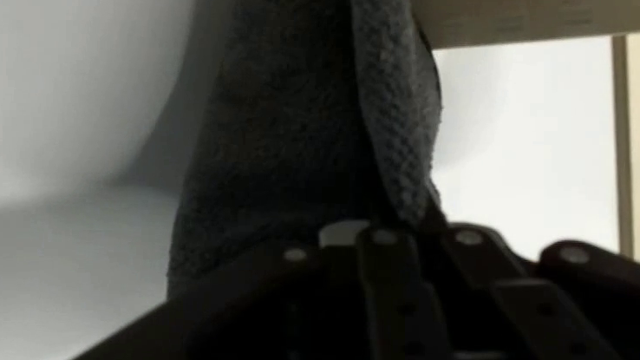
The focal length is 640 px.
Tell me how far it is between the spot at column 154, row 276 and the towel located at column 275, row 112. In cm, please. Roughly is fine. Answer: Roughly 9 centimetres.
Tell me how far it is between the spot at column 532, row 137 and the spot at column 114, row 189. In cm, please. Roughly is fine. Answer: Roughly 29 centimetres.
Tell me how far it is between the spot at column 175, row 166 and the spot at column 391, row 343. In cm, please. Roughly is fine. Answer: Roughly 15 centimetres.
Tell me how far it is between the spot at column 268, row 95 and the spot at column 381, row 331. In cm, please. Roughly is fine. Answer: Roughly 10 centimetres.
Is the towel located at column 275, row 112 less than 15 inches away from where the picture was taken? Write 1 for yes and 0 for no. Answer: 1
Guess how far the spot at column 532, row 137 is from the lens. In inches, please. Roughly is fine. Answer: Roughly 16 inches.
